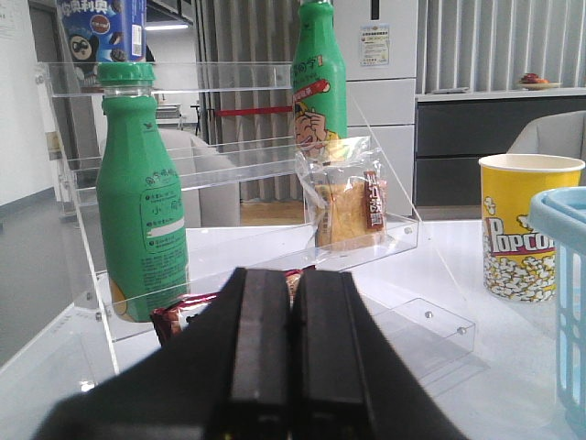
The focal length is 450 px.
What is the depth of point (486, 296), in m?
0.604
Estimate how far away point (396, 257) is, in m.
0.755
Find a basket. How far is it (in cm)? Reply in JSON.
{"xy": [558, 210], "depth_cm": 33.4}
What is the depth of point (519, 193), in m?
0.542
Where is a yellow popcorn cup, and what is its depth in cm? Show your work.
Pixel: (519, 254)
Edge pixels: (531, 154), (531, 302)
Size in the image = 302 - 154 = 148 px
Actual size: about 19.8 cm
Distance from the camera = focal length * actual size / size in the image = 450 * 19.8 / 148 = 60.2 cm
